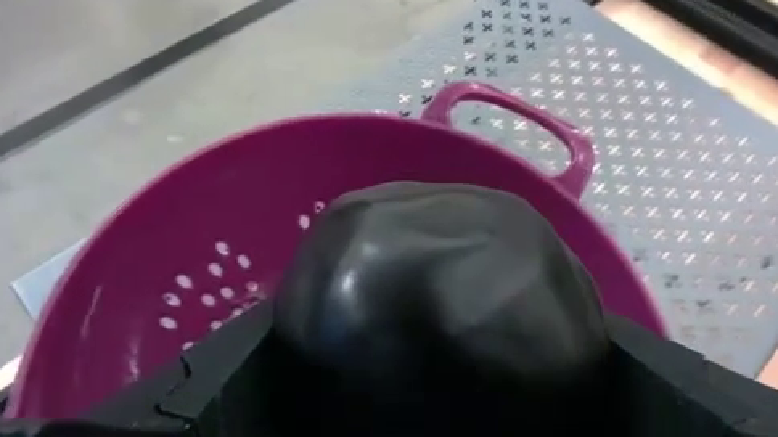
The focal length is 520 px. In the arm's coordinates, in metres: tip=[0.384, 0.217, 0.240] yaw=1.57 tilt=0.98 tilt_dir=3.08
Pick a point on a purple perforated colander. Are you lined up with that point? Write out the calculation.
Purple perforated colander: at (180, 251)
Going straight down, the gripper lands at: (425, 314)
Error right in the picture ≈ -0.067 m
Error up in the picture ≈ 0.036 m
Picture right, in the arm's axes = (cos(yaw), sin(yaw)) = (cos(1.57), sin(1.57)) = (0.001, 1.000)
Picture up, in the arm's axes = (-sin(yaw), cos(yaw)) = (-1.000, 0.001)
Move = error right × picture right + error up × picture up = -0.067 × (0.001, 1.000) + 0.036 × (-1.000, 0.001) = (-0.036, -0.067) m
Target = tip + move = (0.384, 0.217) + (-0.036, -0.067) = (0.348, 0.150) m
Length of the move = √((-0.036)² + (-0.067)²) = 0.076 m
Lined up (within 0.02 m)? 0.076 ≥ 0.02, so no
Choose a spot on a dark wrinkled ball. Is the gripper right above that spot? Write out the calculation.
Dark wrinkled ball: at (439, 338)
Going straight down, the gripper lands at: (425, 314)
Error right in the picture ≈ -0.005 m (measured in the arm's xy plane; from this camera angle, the point appears right of the landing spot)
Error up in the picture ≈ -0.020 m
Picture right, in the arm's axes = (cos(yaw), sin(yaw)) = (cos(1.57), sin(1.57)) = (0.001, 1.000)
Picture up, in the arm's axes = (-sin(yaw), cos(yaw)) = (-1.000, 0.001)
Move = error right × picture right + error up × picture up = -0.005 × (0.001, 1.000) + (-0.020) × (-1.000, 0.001) = (0.020, -0.005) m
Target = tip + move = (0.384, 0.217) + (0.020, -0.005) = (0.404, 0.212) m
Length of the move = √(0.020² + (-0.005)²) = 0.021 m
Lined up (within 0.02 m)? 0.021 ≥ 0.02, so no
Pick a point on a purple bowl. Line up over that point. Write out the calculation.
Purple bowl: at (148, 265)
Going straight down, the gripper lands at: (425, 314)
Error right in the picture ≈ -0.074 m
Error up in the picture ≈ 0.029 m
Picture right, in the arm's axes = (cos(yaw), sin(yaw)) = (cos(1.57), sin(1.57)) = (0.001, 1.000)
Picture up, in the arm's axes = (-sin(yaw), cos(yaw)) = (-1.000, 0.001)
Move = error right × picture right + error up × picture up = -0.074 × (0.001, 1.000) + 0.029 × (-1.000, 0.001) = (-0.029, -0.074) m
Target = tip + move = (0.384, 0.217) + (-0.029, -0.074) = (0.355, 0.143) m
Length of the move = √((-0.029)² + (-0.074)²) = 0.079 m
Lined up before the move (within 0.02 m)? 0.079 ≥ 0.02, so no
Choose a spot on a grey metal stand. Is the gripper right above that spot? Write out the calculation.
Grey metal stand: at (695, 171)
Going straight down, the gripper lands at: (425, 314)
Error right in the picture ≈ 0.145 m
Error up in the picture ≈ 0.113 m
Picture right, in the arm's axes = (cos(yaw), sin(yaw)) = (cos(1.57), sin(1.57)) = (0.001, 1.000)
Picture up, in the arm's axes = (-sin(yaw), cos(yaw)) = (-1.000, 0.001)
Move = error right × picture right + error up × picture up = 0.145 × (0.001, 1.000) + 0.113 × (-1.000, 0.001) = (-0.113, 0.145) m
Target = tip + move = (0.384, 0.217) + (-0.113, 0.145) = (0.271, 0.362) m
Length of the move = √((-0.113)² + 0.145²) = 0.184 m
Lined up (within 0.02 m)? 0.184 ≥ 0.02, so no
